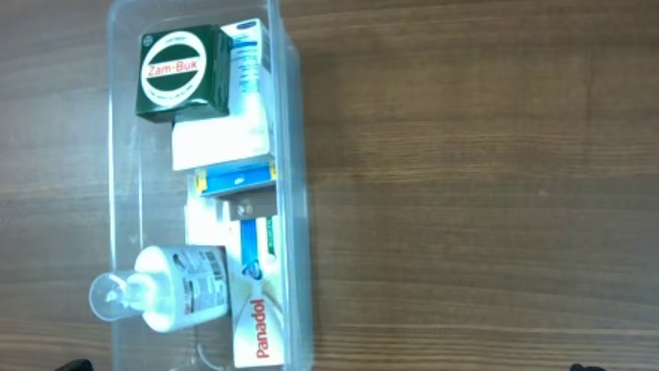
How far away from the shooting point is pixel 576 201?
1.243ft

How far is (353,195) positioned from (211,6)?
0.184 m

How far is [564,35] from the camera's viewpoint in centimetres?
39.6

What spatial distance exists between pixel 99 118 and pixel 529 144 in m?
0.397

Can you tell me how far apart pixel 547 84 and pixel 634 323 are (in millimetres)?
200

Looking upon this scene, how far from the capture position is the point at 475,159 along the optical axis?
15.72 inches

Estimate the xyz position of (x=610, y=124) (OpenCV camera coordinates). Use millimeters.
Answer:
(224, -48, 380)

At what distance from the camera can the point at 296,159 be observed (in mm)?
411

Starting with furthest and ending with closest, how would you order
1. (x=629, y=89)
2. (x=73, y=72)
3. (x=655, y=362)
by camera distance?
(x=73, y=72), (x=629, y=89), (x=655, y=362)

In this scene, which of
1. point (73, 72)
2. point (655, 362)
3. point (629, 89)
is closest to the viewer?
point (655, 362)

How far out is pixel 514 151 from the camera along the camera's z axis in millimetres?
394

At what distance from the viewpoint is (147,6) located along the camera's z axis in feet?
1.211

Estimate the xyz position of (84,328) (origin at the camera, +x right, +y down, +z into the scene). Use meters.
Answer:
(-0.231, 0.135, 0.457)

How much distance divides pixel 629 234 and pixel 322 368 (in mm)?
271

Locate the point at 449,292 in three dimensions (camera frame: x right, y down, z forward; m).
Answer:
(0.098, 0.088, 0.392)

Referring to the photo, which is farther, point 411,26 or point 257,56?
point 411,26

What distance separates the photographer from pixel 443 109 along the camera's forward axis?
0.410 metres

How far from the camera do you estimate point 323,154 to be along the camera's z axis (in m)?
0.427

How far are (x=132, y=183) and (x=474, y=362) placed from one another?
0.997 feet

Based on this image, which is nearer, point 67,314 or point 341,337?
point 341,337

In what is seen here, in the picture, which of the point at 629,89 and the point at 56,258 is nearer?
the point at 629,89

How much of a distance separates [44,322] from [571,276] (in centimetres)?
47.9

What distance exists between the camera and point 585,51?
39.1cm
